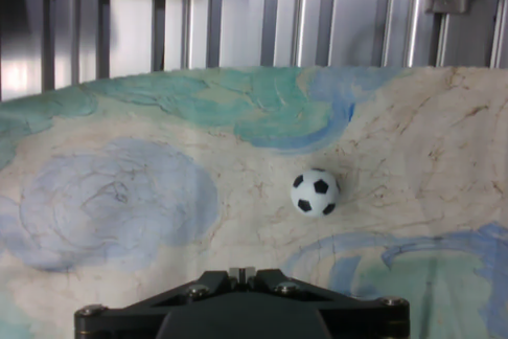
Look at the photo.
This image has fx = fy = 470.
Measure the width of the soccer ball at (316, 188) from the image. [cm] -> 3.2 centimetres
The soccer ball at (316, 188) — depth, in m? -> 0.317 metres
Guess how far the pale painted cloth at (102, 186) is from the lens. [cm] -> 35.0 centimetres
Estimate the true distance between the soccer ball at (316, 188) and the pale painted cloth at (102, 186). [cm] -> 15.7 centimetres
